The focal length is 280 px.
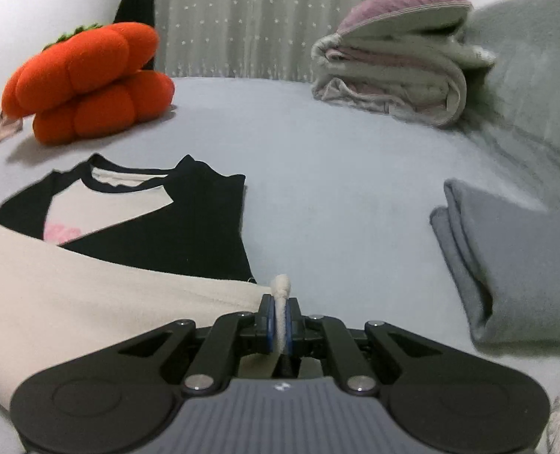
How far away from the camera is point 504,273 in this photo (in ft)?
0.470

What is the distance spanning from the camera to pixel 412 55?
639mm

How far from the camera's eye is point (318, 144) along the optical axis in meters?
0.421

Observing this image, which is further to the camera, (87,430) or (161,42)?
(161,42)

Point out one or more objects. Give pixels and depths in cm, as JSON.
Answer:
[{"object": "shirt", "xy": [137, 220], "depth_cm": 21.8}, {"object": "folded grey garment", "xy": [508, 264], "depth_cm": 14.9}]

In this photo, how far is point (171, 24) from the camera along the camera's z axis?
1.813 metres

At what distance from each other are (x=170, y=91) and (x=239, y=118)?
179 millimetres

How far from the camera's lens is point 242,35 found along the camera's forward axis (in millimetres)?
1861

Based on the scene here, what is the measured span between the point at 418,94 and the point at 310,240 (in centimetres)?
75.1

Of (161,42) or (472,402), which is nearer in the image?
(472,402)

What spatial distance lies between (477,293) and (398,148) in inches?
14.00

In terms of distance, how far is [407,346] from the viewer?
7.2cm

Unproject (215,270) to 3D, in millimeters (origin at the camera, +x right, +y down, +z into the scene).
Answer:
(-41, 27, 168)

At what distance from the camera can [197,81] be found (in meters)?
1.098

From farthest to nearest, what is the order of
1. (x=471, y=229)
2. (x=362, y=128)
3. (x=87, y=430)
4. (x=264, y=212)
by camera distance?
1. (x=362, y=128)
2. (x=264, y=212)
3. (x=471, y=229)
4. (x=87, y=430)

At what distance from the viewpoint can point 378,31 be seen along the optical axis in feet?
2.010

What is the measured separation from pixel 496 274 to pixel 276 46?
230.3 centimetres

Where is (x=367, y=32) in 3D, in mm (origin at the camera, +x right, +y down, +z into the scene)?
(252, -569, 622)
